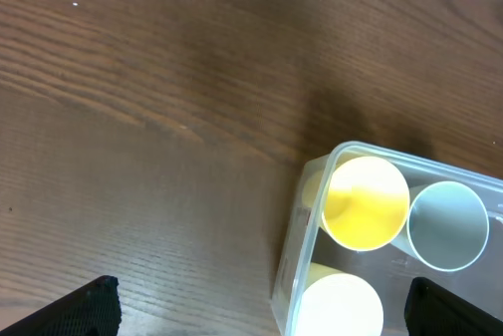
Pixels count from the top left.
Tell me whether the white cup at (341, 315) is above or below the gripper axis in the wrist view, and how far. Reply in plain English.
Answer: Approximately 5.4 in down.
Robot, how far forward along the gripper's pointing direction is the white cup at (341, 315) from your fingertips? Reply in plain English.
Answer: 4.4 in from the fingertips.
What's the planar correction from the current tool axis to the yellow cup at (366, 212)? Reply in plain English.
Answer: The gripper should go 4.1 in right and 3.7 in down.
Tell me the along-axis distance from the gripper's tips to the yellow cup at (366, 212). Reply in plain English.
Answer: 7.8 in or so.
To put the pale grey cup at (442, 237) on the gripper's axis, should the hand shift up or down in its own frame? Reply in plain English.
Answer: Go down.
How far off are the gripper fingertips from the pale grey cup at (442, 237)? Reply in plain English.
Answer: My estimate: 11.0 in.
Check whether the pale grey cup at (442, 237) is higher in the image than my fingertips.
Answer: Yes.
